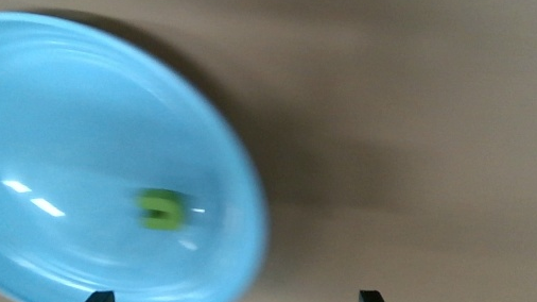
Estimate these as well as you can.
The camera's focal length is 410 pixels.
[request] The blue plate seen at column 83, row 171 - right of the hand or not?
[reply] No
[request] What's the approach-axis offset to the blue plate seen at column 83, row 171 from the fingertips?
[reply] The blue plate seen at column 83, row 171 is 5.9 cm ahead.
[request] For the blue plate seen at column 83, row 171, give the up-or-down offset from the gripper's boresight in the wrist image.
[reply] A correction of 4.2 cm up.
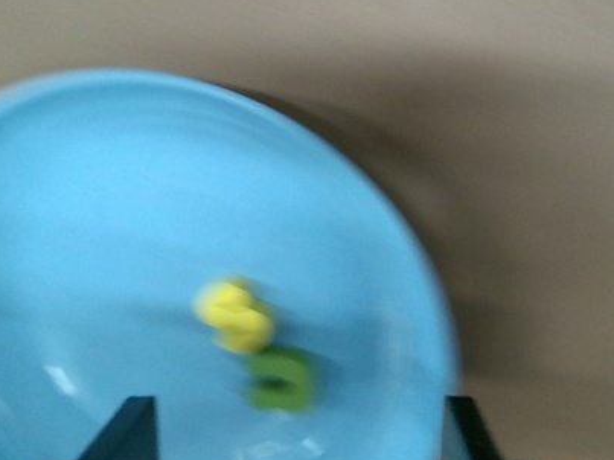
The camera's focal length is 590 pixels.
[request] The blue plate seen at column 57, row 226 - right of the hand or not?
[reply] No
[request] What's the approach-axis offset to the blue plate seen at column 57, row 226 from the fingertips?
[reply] The blue plate seen at column 57, row 226 is 4.4 cm ahead.
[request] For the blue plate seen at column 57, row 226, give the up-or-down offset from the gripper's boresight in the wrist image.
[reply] A correction of 4.7 cm up.
